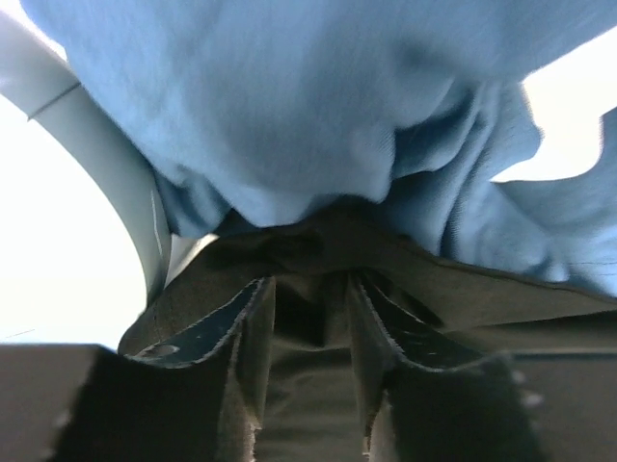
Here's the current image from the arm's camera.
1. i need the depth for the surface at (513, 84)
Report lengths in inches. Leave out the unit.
3.8
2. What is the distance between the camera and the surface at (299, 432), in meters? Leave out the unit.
0.243
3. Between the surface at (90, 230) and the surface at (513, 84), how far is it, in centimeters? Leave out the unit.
13.3
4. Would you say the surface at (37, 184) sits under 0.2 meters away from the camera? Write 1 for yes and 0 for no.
1
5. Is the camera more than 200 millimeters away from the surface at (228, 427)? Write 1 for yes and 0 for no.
0
